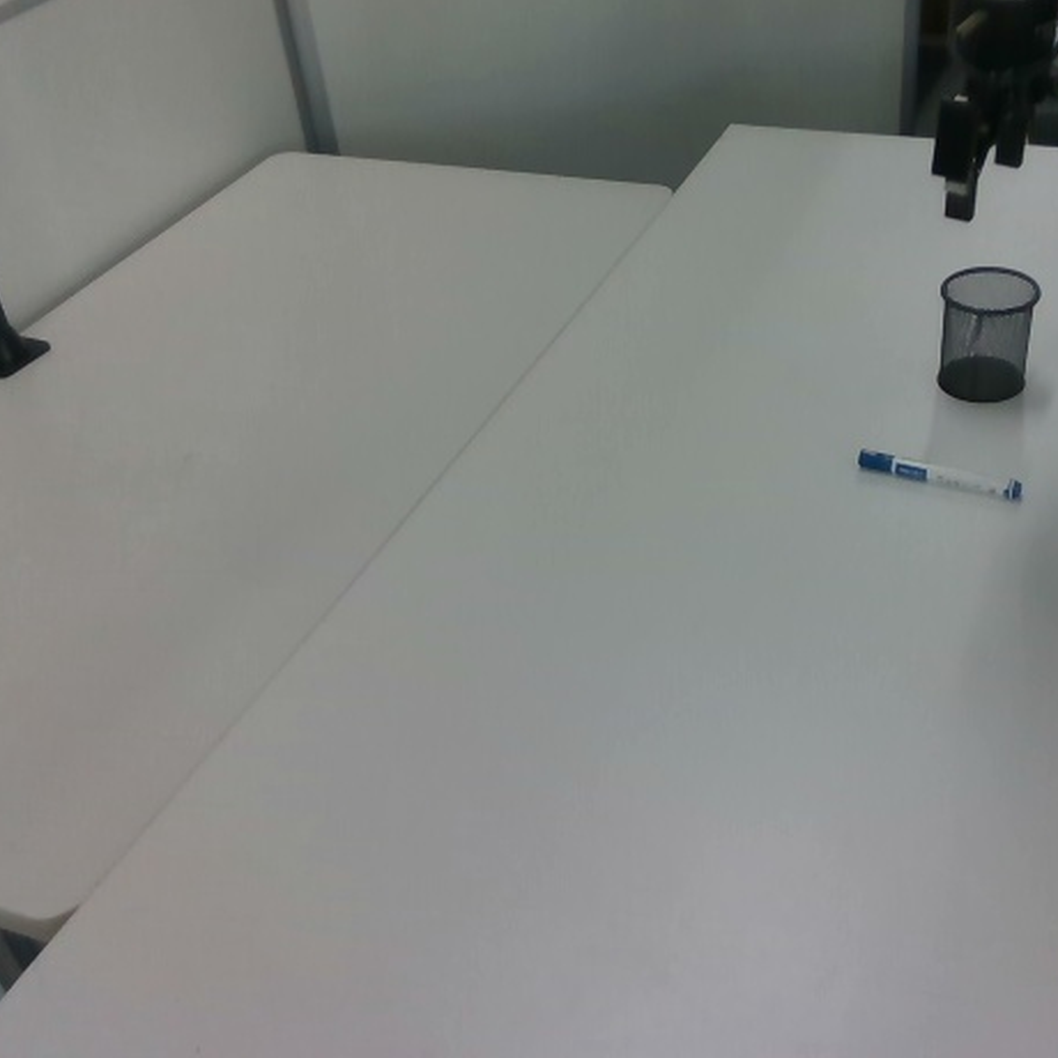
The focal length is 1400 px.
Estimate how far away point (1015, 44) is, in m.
0.962
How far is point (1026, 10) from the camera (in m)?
0.947
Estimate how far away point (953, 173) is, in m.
0.999
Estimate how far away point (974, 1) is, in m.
0.958
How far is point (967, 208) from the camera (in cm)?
103.8
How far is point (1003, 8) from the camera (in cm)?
94.6
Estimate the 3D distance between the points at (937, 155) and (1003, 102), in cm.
6.1
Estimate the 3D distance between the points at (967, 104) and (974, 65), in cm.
3.3
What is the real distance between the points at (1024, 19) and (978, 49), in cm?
3.6
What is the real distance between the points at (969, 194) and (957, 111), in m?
0.075
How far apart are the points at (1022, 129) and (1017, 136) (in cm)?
0.7
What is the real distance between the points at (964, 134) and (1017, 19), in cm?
8.1
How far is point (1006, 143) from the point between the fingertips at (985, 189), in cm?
4.7
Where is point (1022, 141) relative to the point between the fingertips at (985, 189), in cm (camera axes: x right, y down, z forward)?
3.0, -3.9, 0.6
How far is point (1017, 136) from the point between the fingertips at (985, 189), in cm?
5.0
